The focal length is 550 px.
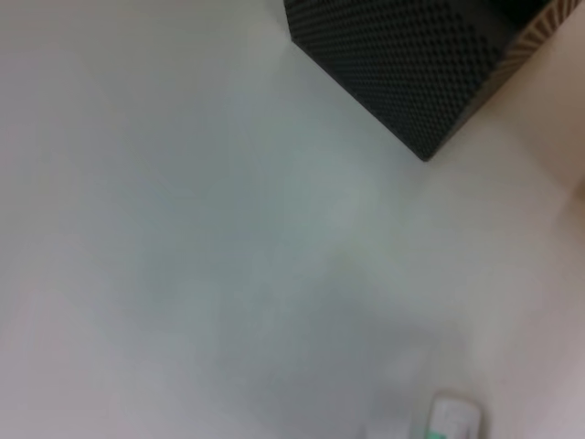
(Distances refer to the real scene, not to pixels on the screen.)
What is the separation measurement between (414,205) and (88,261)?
0.125 meters

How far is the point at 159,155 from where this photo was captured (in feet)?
0.702

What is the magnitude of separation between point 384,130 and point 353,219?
0.117 feet

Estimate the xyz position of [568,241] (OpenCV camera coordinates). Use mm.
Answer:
(96, 8, 200)

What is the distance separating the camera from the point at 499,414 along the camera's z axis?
0.641 ft

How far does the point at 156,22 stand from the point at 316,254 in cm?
11.1

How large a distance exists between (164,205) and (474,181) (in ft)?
0.382

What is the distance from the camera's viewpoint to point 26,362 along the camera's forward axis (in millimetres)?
209

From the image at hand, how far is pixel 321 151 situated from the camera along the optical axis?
8.25 inches

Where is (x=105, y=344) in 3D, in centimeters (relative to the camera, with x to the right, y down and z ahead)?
(-7.2, 4.6, 20.7)

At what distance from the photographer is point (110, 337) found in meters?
0.208

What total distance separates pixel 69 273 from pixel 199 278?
0.163 ft

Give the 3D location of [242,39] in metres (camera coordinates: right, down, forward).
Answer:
(-0.022, -0.070, 0.216)

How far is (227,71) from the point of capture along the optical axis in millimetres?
215

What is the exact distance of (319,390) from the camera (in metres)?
0.200

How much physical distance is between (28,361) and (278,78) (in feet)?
0.467

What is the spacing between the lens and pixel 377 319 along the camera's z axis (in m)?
0.202

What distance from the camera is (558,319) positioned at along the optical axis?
19.7 cm
